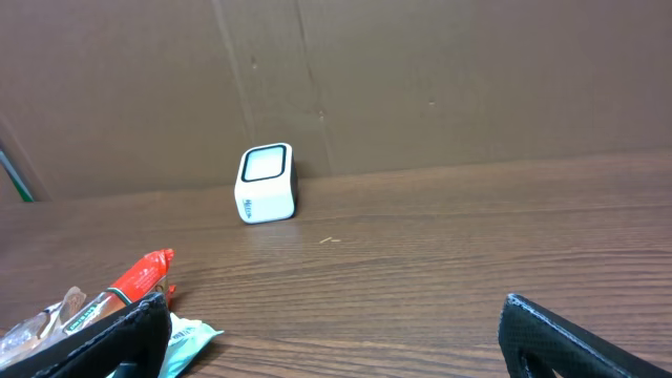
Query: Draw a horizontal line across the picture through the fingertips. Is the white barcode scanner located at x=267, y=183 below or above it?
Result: above
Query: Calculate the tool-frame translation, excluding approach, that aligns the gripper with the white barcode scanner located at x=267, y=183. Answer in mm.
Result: left by 104 mm and down by 140 mm
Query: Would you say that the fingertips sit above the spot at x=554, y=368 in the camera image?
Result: yes
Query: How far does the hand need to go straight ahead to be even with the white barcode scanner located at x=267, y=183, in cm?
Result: 40.6 cm
